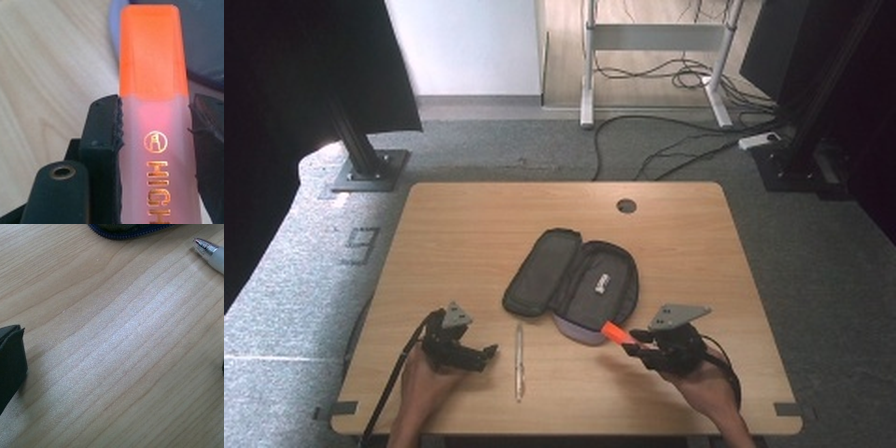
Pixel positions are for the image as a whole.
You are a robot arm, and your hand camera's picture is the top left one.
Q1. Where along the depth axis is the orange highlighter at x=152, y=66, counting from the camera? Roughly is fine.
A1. Somewhere near 11 centimetres.

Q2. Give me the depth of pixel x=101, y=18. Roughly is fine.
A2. Close to 23 centimetres.

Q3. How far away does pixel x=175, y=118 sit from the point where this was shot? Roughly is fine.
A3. 10 centimetres from the camera.

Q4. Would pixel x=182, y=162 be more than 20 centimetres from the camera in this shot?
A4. No.

